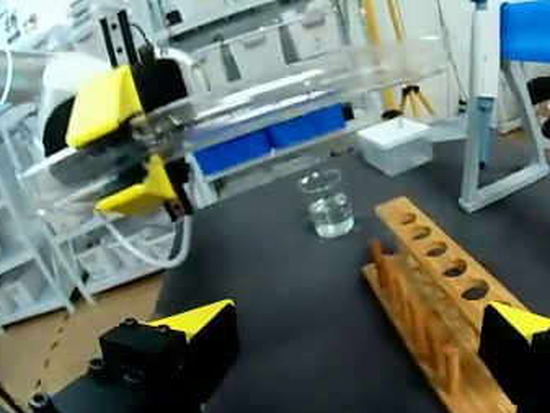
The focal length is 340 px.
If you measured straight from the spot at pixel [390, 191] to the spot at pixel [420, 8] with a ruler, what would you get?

227.2 cm

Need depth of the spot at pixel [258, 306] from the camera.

42.0 cm

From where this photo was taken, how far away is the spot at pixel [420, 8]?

208.7 cm

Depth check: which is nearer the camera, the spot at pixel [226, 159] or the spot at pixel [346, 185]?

the spot at pixel [346, 185]

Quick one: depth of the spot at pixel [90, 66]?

169.1 cm

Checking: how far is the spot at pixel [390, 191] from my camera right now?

54.6 cm

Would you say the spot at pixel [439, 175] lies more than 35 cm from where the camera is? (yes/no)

yes

